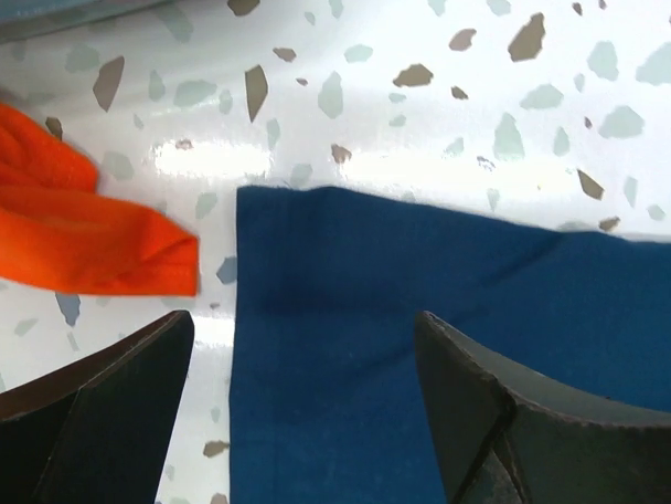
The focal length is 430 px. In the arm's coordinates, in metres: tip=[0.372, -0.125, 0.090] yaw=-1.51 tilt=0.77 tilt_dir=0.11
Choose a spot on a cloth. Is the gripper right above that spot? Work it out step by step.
Cloth: pixel (338, 268)
Spot straight below the gripper: (312, 286)
Offset right in the picture ~ 0.014 m
Offset up in the picture ~ 0.010 m
Picture right, in the arm's axes = (cos(yaw), sin(yaw)) = (cos(-1.51), sin(-1.51)) = (0.061, -0.998)
Picture up, in the arm's axes = (-sin(yaw), cos(yaw)) = (0.998, 0.061)
Move = offset right * picture right + offset up * picture up = 0.014 * (0.061, -0.998) + 0.010 * (0.998, 0.061) = (0.011, -0.013) m
Goal = tip + move = (0.372, -0.125) + (0.011, -0.013) = (0.383, -0.138) m
Length of the move = sqrt(0.011**2 + (-0.013)**2) = 0.017 m
Lined up (within 0.02 m)? 0.017 < 0.02, so yes
